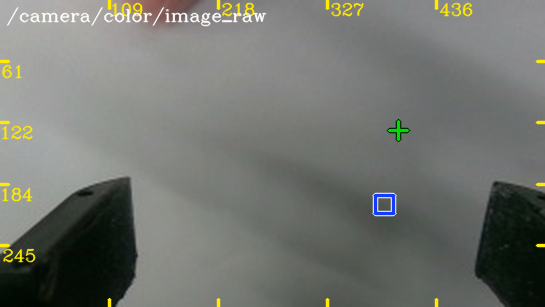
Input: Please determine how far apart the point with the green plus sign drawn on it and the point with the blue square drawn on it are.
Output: About 2.4 cm
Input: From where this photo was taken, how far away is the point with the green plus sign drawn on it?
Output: About 13.7 cm
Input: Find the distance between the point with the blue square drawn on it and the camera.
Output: About 13.9 cm
